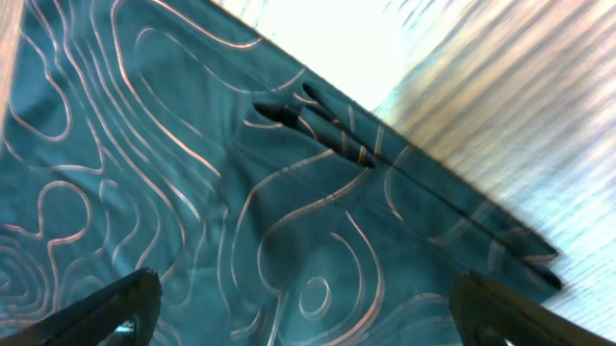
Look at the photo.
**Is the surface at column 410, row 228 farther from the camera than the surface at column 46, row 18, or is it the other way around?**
surface at column 46, row 18

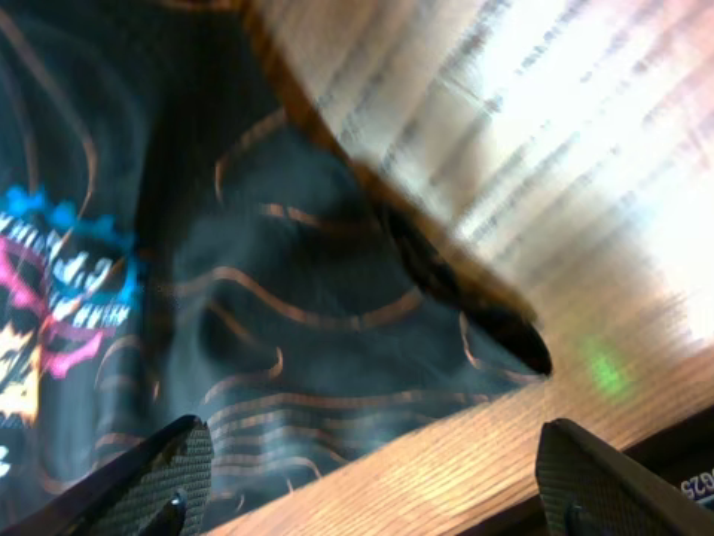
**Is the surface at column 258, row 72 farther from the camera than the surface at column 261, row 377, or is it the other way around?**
surface at column 261, row 377

